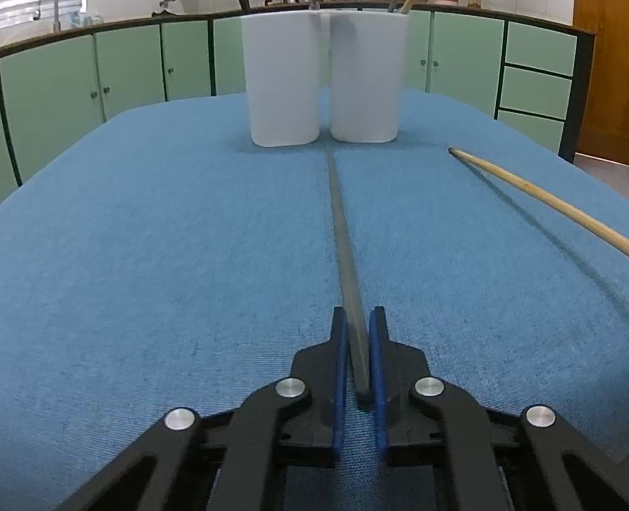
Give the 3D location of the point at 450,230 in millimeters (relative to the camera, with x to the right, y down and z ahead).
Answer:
(77, -14, 194)

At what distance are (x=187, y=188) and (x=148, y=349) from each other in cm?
14.8

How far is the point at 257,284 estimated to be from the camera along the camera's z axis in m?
0.161

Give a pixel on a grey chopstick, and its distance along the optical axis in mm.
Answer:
(340, 213), 206 mm

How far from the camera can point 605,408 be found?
9.1 centimetres

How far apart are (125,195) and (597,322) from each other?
0.305 m

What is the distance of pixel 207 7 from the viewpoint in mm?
2221

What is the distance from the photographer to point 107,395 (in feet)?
0.360

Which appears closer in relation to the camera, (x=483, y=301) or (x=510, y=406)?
(x=510, y=406)

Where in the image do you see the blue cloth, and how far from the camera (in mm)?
[123,236], 197 mm

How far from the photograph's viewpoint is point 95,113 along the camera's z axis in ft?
4.198

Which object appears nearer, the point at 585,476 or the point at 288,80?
the point at 585,476

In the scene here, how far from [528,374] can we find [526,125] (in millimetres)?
1818

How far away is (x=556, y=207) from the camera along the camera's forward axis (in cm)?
17.7

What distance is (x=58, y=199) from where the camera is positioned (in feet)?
0.807

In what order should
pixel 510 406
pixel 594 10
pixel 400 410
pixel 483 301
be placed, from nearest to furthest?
pixel 400 410
pixel 510 406
pixel 483 301
pixel 594 10

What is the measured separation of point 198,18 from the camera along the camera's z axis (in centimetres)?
169.5

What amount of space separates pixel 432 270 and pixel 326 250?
0.175 ft

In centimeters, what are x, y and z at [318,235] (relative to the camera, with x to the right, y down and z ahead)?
(0.2, -1.1, 19.4)
